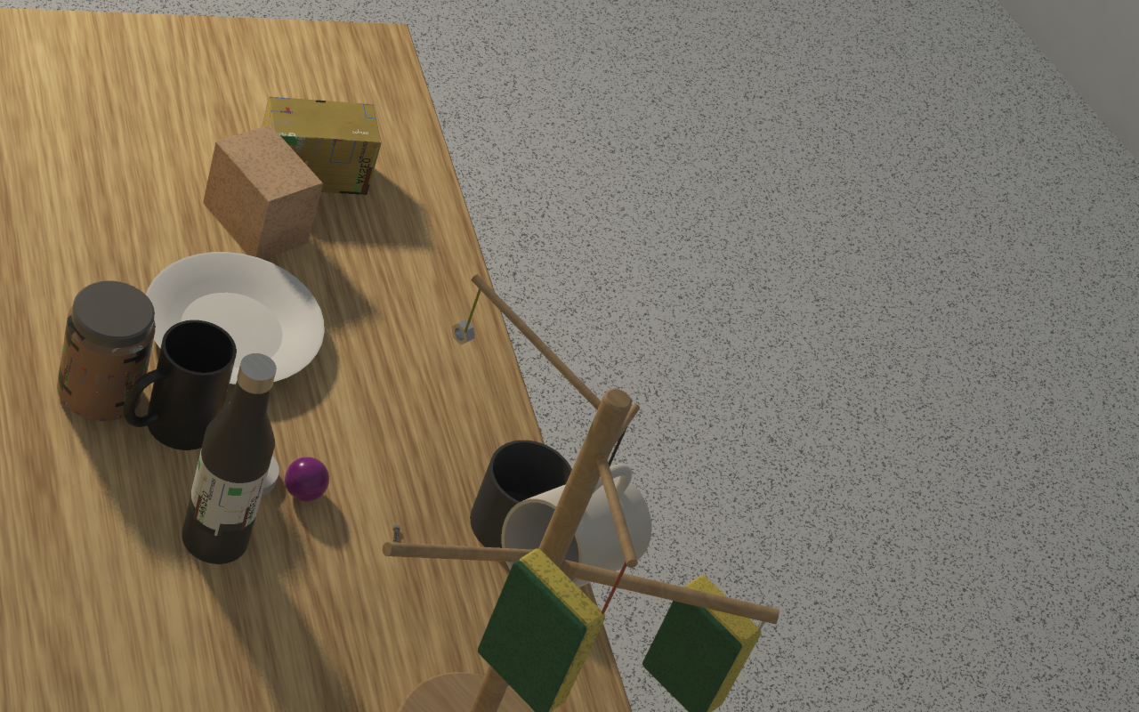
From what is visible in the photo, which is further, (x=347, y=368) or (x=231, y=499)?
(x=347, y=368)

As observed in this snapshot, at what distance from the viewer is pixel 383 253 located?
226.7 cm

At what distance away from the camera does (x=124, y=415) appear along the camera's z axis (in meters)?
1.972

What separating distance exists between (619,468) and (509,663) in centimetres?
20.4

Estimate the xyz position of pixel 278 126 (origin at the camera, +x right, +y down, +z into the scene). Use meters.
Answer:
(-0.299, -0.235, 2.240)

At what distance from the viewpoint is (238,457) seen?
1.843 meters

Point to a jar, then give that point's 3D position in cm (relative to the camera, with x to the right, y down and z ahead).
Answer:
(105, 349), at (-41.3, -0.6, 194.5)

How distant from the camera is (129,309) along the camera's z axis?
1963mm

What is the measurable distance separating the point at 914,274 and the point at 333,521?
2124mm

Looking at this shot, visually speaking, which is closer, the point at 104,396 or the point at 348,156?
the point at 104,396

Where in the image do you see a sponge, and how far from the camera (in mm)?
[700,651], 1734 mm

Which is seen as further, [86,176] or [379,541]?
[86,176]

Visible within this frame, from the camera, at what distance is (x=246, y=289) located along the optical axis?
2.170 metres

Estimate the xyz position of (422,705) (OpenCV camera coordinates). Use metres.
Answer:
(-0.127, 0.301, 1.884)

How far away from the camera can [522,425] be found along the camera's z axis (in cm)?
215.6

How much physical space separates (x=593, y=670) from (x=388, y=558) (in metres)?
0.213

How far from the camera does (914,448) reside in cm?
363.5

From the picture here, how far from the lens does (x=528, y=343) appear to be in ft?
11.662

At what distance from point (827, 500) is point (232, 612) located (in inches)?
68.35
